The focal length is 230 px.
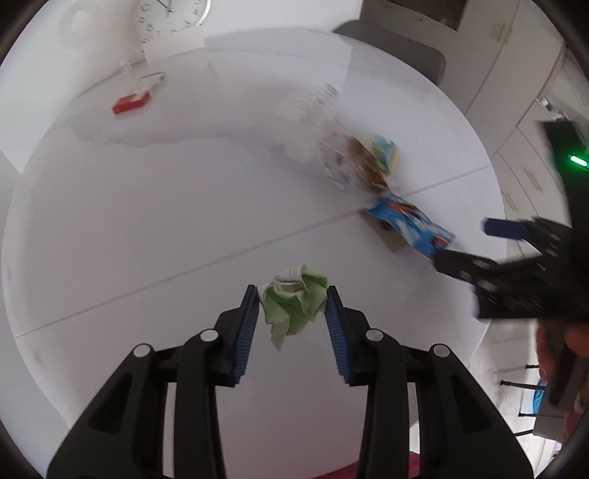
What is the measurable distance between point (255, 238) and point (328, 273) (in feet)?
0.26

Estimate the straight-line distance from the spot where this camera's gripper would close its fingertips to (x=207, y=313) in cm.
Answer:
10.3

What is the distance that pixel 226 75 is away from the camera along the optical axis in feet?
1.22

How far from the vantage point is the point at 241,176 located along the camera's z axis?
255 mm

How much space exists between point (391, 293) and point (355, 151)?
0.15 m

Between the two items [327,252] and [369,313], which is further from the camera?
[327,252]

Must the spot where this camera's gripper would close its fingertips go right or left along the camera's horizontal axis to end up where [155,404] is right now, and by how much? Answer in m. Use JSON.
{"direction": "left", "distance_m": 0.044}

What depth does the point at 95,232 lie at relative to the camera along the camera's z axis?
214 millimetres

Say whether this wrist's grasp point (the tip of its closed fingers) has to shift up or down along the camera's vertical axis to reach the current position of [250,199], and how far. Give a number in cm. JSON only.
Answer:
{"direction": "up", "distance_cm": 8.0}

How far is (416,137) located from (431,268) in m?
0.24

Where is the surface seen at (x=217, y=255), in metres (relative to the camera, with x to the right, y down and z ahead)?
(-0.071, 0.014, 0.215)

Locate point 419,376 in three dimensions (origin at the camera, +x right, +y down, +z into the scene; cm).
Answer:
(4.6, 4.8, 6.0)

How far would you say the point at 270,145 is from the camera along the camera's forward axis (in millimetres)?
279

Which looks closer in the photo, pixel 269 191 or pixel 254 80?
pixel 269 191

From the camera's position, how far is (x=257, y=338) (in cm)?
18.6

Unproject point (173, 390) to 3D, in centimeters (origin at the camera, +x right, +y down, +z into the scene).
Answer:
(-10.5, 13.3, 15.0)

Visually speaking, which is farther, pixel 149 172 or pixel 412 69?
pixel 412 69

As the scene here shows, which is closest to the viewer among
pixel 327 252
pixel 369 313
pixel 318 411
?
pixel 318 411

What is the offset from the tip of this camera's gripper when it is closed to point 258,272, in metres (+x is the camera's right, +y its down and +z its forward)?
(-0.030, -0.006, 0.080)

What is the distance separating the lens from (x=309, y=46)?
480 mm

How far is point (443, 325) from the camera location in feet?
0.64

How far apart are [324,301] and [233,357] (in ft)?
0.20

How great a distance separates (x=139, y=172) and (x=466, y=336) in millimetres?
472

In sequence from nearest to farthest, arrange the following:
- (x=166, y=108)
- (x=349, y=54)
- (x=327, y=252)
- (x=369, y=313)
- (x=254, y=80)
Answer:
(x=369, y=313), (x=327, y=252), (x=166, y=108), (x=254, y=80), (x=349, y=54)

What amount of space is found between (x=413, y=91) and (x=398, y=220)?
44.5cm

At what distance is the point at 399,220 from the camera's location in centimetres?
20.9

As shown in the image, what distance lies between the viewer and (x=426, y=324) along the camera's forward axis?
0.20 metres
